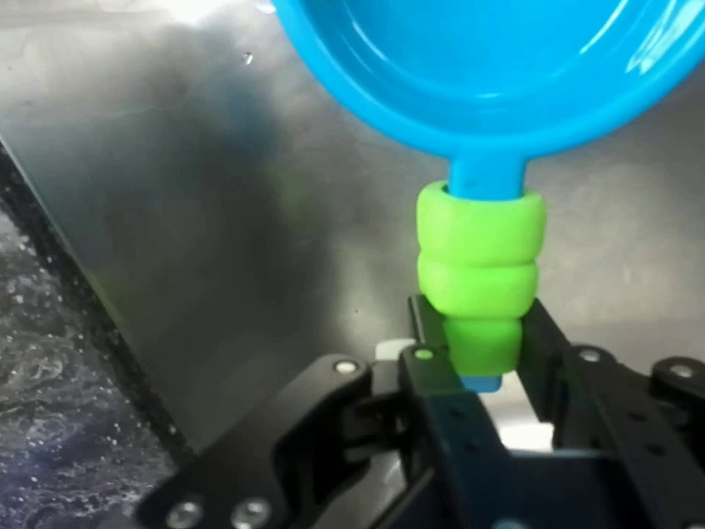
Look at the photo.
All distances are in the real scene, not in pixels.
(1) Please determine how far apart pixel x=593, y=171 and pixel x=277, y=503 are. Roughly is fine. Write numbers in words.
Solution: Two hundred eleven millimetres
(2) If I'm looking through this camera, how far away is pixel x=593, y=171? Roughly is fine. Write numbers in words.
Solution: Two hundred thirty-eight millimetres
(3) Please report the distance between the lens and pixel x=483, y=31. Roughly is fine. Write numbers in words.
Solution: One hundred forty-eight millimetres
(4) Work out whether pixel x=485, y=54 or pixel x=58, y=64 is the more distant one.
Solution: Pixel x=58, y=64
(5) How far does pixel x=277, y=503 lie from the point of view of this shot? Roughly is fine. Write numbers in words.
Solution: Eighty-four millimetres
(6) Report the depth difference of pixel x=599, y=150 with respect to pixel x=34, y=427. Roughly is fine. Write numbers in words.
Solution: Forty-six millimetres
